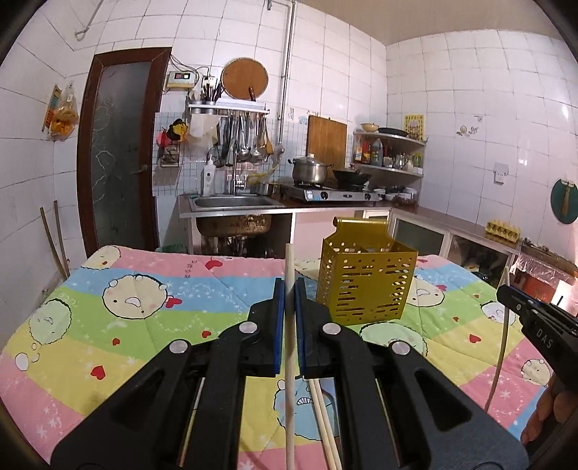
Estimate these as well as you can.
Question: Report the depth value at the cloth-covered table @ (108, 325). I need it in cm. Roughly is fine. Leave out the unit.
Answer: 24

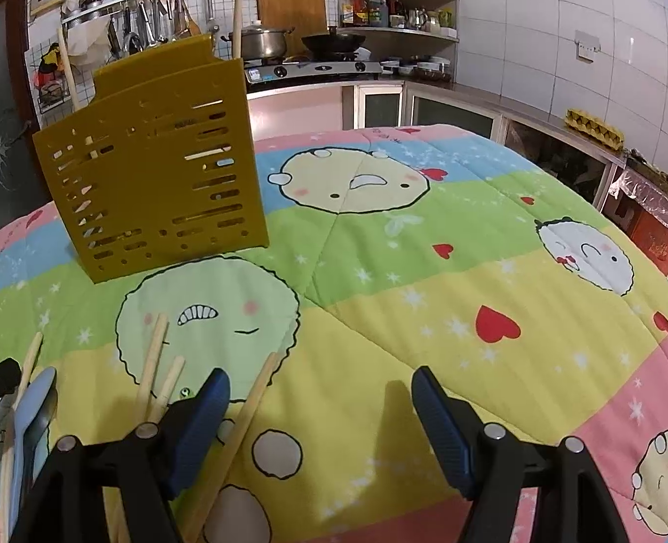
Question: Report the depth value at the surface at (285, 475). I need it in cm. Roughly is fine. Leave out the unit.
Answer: 10

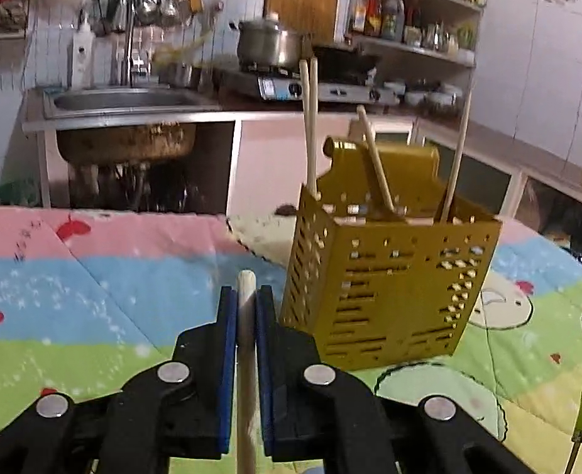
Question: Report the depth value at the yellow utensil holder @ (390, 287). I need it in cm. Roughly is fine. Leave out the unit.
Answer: 27

